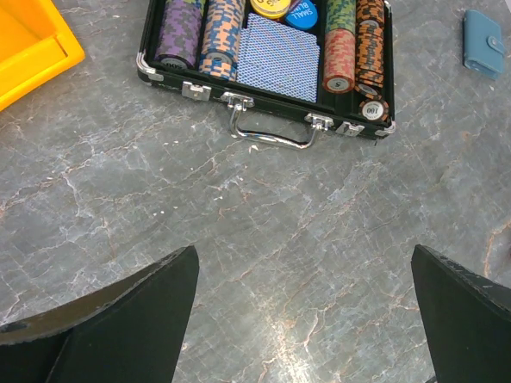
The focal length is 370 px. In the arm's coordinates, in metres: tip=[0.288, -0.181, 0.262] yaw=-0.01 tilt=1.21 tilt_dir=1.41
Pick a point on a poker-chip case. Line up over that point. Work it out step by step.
Poker-chip case: pixel (329, 114)
Where the gripper would land: (215, 296)
Offset right in the image ≈ 0.108 m
Offset up in the image ≈ 0.204 m
Image right, in the arm's axes = (cos(yaw), sin(yaw)) = (cos(-0.01), sin(-0.01)) = (1.000, -0.010)
Image up, in the arm's axes = (-sin(yaw), cos(yaw)) = (0.010, 1.000)
Move = offset right × image right + offset up × image up = 0.108 × (1.000, -0.010) + 0.204 × (0.010, 1.000) = (0.110, 0.203) m
Target = tip + move = (0.288, -0.181) + (0.110, 0.203) = (0.398, 0.022) m
Distance to move = √(0.110² + 0.203²) = 0.231 m
Lined up to begin with (within 0.02 m)? 0.231 ≥ 0.02, so no
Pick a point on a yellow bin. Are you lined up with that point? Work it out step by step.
Yellow bin: pixel (7, 42)
Where the gripper would land: (215, 296)
Offset right in the image ≈ -0.207 m
Offset up in the image ≈ 0.223 m
Image right, in the arm's axes = (cos(yaw), sin(yaw)) = (cos(-0.01), sin(-0.01)) = (1.000, -0.010)
Image up, in the arm's axes = (-sin(yaw), cos(yaw)) = (0.010, 1.000)
Move = offset right × image right + offset up × image up = -0.207 × (1.000, -0.010) + 0.223 × (0.010, 1.000) = (-0.205, 0.225) m
Target = tip + move = (0.288, -0.181) + (-0.205, 0.225) = (0.083, 0.044) m
Distance to move = √((-0.205)² + 0.225²) = 0.304 m
Lined up (within 0.02 m)? 0.304 ≥ 0.02, so no
